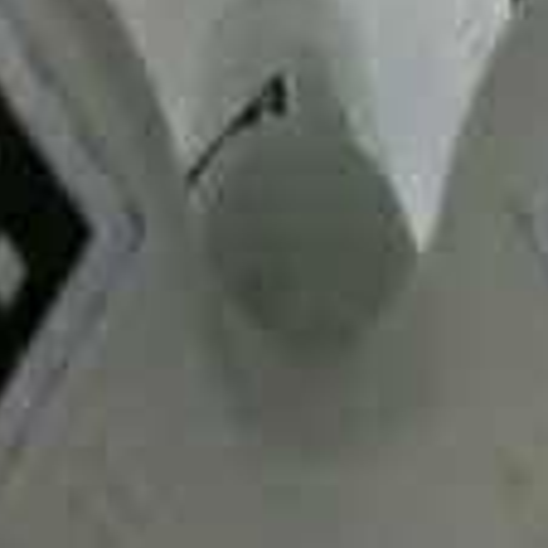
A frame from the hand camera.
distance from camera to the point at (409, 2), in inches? 6.4 in
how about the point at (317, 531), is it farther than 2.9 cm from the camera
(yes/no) yes
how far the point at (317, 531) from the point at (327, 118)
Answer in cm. 5.2 cm
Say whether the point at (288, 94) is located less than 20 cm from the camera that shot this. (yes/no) yes
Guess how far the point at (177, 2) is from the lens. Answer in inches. 6.3 in
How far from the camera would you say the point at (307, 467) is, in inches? 2.6 in
